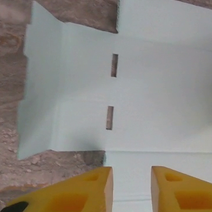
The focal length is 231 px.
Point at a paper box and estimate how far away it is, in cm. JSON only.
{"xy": [172, 81], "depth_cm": 22.1}
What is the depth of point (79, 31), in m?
0.197
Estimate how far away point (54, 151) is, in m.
0.183
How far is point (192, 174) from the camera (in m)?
0.220
